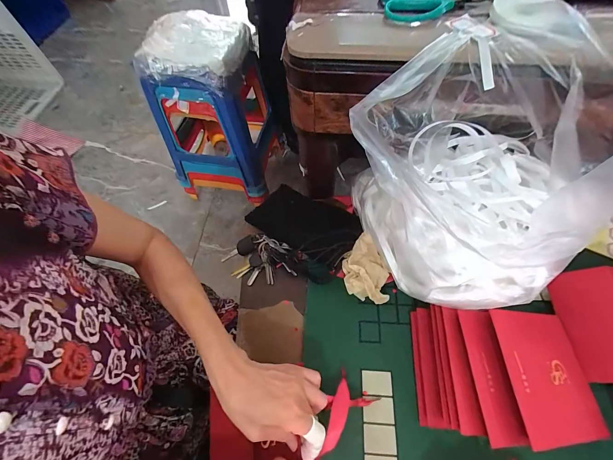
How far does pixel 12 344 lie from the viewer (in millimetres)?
205

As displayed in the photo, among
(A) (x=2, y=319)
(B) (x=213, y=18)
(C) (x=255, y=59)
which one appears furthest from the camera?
(C) (x=255, y=59)

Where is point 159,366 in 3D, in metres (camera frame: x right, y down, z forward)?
(-0.220, 0.205, 0.427)

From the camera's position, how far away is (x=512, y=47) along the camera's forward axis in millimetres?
311

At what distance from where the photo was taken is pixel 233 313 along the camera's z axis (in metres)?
0.555

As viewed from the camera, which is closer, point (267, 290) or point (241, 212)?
point (267, 290)

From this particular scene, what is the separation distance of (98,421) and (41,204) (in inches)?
8.22

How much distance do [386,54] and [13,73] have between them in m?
2.322

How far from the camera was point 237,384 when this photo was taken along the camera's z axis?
300 mm

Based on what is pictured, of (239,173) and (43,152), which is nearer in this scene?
(43,152)

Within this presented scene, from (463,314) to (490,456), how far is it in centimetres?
16.8

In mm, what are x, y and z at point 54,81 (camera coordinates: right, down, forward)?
(-1493, -881, 1686)

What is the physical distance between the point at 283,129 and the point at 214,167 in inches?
15.04

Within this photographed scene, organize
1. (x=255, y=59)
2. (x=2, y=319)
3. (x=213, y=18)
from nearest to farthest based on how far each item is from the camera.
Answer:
1. (x=2, y=319)
2. (x=213, y=18)
3. (x=255, y=59)

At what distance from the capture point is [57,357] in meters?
0.231

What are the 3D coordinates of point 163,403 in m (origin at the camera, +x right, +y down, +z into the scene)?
(-0.207, 0.251, 0.412)

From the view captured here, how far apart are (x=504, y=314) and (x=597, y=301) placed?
12.9 centimetres

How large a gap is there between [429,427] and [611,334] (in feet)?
0.841

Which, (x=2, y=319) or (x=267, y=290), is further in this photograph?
(x=267, y=290)

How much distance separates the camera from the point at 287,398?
0.288m

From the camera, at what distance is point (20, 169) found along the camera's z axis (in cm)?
24.3

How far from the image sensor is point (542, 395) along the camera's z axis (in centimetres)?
32.3

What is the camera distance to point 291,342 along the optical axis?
427 millimetres
